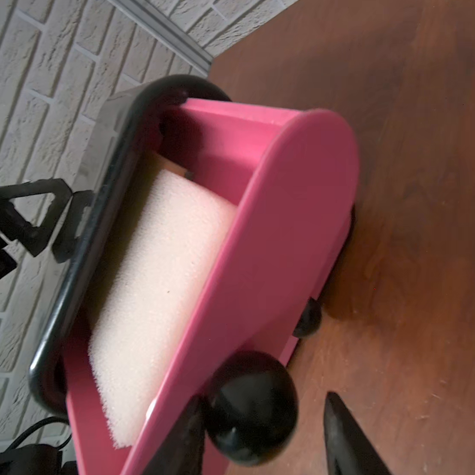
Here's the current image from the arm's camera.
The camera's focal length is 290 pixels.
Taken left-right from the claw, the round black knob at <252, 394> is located 0.4 cm to the left.
